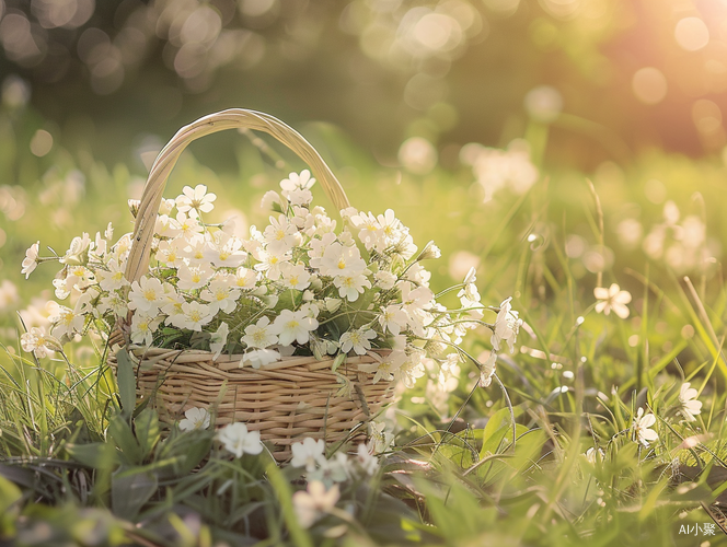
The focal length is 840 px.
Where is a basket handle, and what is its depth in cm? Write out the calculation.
Pixel: (203, 130)
Edges: (137, 213), (299, 135)
Size in the image = sqrt((299 - 137)^2 + (213 - 135)^2) = 180 px
Physical size: about 14.2 cm
Distance from the camera = focal length * physical size / size in the image = 840 * 14.2 / 180 = 66.3 cm
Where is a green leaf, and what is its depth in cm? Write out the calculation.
Pixel: (126, 383)
Edges: (123, 349), (128, 418)
Size in the image = sqrt((128 - 123)^2 + (418 - 349)^2) = 69 px
Physical size: about 5.0 cm
Distance from the camera = focal length * physical size / size in the image = 840 * 5.0 / 69 = 60.9 cm
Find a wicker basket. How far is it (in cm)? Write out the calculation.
Pixel: (247, 387)
Edges: (179, 131), (287, 456)
Size in the image = sqrt((287 - 179)^2 + (456 - 131)^2) = 342 px
Physical size: about 26.0 cm
Distance from the camera = focal length * physical size / size in the image = 840 * 26.0 / 342 = 63.9 cm
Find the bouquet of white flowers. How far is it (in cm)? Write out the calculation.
Pixel: (267, 303)
Edges: (26, 272), (512, 338)
Size in the image = sqrt((512 - 26)^2 + (338 - 272)^2) = 490 px
Physical size: about 37.4 cm
Distance from the camera = focal length * physical size / size in the image = 840 * 37.4 / 490 = 64.1 cm
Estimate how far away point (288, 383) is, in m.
0.623
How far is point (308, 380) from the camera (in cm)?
62.8
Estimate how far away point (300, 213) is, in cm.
65.0
